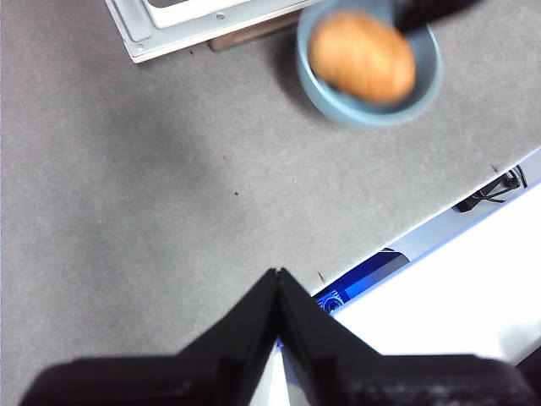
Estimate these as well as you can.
1. If the robot shifts sideways to the camera's right, does it go away from or toward the orange-brown potato?
A: away from
B: toward
B
2. If the gripper closed right now aiming at the orange-brown potato, on which side of the orange-brown potato, from the camera's view, would the gripper close, right or left?
A: right
B: left
B
